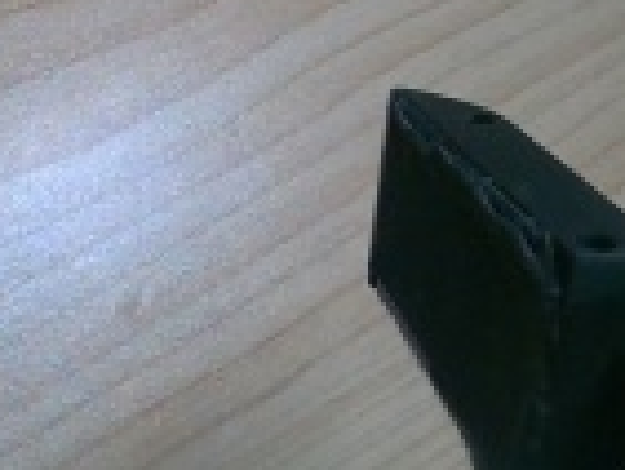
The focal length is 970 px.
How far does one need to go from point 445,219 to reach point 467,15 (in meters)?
0.102

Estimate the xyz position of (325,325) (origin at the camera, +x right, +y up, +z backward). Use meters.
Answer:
(0.001, -0.014, -0.149)

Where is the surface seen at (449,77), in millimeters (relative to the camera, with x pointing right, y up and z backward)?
(23, 28, -181)

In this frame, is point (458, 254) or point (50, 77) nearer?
point (458, 254)

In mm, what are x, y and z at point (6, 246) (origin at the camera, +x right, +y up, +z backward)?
(-43, -2, -130)

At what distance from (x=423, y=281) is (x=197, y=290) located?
49 millimetres

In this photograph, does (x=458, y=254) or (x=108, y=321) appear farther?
(x=108, y=321)

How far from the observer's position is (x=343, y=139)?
0.539 feet

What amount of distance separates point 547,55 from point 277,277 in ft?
0.256

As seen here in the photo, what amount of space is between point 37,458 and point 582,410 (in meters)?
0.069

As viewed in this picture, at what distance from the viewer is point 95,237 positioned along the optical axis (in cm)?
13.7

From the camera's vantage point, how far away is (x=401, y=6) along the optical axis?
183 mm

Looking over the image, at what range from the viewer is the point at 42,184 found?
136 mm

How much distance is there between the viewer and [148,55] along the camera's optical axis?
0.153 metres

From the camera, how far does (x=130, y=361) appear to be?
133 millimetres

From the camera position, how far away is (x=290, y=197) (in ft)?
0.509

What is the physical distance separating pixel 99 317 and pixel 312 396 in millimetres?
33

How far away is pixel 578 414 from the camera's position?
84 mm

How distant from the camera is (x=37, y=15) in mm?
147

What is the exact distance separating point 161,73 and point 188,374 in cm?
4.9
